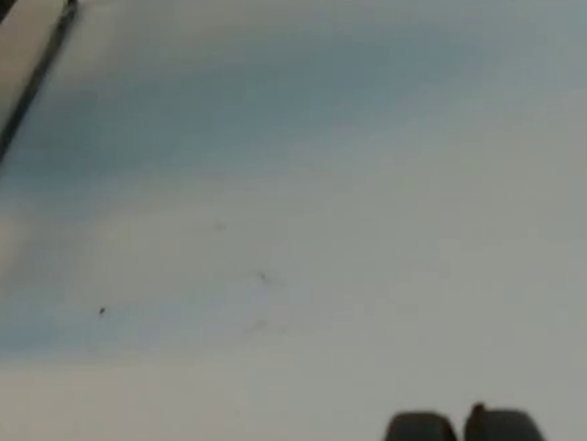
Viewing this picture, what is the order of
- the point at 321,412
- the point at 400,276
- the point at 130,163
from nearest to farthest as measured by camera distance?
the point at 321,412 < the point at 400,276 < the point at 130,163

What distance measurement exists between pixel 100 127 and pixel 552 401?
0.698 ft

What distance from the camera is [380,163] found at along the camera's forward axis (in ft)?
1.497

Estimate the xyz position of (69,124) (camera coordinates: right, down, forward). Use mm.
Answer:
(-85, -37, 479)

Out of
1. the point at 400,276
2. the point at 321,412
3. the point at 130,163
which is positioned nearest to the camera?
the point at 321,412

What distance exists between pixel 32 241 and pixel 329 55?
0.530 ft

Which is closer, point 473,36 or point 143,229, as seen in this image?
point 143,229

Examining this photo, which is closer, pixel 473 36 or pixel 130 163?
pixel 130 163

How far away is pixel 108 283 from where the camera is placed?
0.404 metres

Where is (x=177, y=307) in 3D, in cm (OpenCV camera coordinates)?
(-3.6, 2.7, 39.3)

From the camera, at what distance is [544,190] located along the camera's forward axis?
0.440 m

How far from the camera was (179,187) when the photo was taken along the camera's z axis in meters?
0.445

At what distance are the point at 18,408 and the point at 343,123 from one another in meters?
0.179

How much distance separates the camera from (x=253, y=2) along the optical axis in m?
0.559

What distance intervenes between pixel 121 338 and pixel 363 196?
0.347ft

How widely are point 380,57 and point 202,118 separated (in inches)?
3.45

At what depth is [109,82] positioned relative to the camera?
19.81 inches

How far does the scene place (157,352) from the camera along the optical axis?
377mm

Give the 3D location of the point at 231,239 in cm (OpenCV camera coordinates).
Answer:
(-2.1, 0.7, 42.0)

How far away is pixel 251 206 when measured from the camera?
0.435 m

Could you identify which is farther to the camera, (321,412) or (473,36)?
(473,36)

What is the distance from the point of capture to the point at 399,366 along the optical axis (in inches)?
14.54

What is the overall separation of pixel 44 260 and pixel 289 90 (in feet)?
0.438
